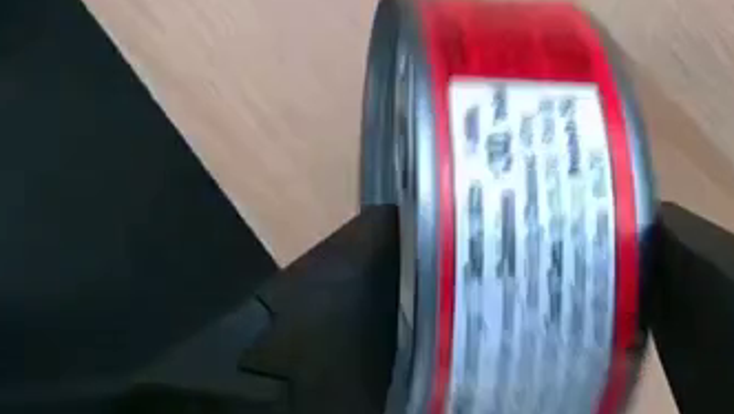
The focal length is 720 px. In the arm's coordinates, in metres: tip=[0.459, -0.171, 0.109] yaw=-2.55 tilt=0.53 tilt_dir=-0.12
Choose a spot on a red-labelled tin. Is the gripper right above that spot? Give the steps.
Red-labelled tin: at (516, 231)
Where the gripper would land: (531, 234)
Offset right in the picture ≈ 0.003 m
Offset up in the picture ≈ 0.003 m
Picture right, in the arm's axes = (cos(yaw), sin(yaw)) = (cos(-2.55), sin(-2.55)) = (-0.830, -0.558)
Picture up, in the arm's axes = (-sin(yaw), cos(yaw)) = (0.558, -0.830)
Move = offset right · picture right + offset up · picture up = 0.003 · (-0.830, -0.558) + 0.003 · (0.558, -0.830) = (-0.001, -0.004) m
New position = tip + move = (0.459, -0.171) + (-0.001, -0.004) = (0.458, -0.175) m
Length of the move = √((-0.001)² + (-0.004)²) = 0.004 m
Lined up (within 0.02 m)? 0.004 < 0.02, so yes
